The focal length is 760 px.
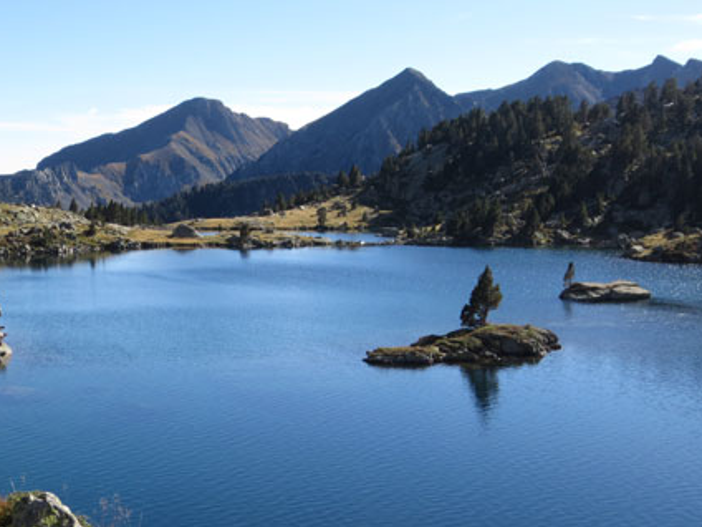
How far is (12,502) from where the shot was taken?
33978 mm

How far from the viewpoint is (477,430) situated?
7554cm

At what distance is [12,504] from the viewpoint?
3371 cm

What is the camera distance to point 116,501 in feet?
176
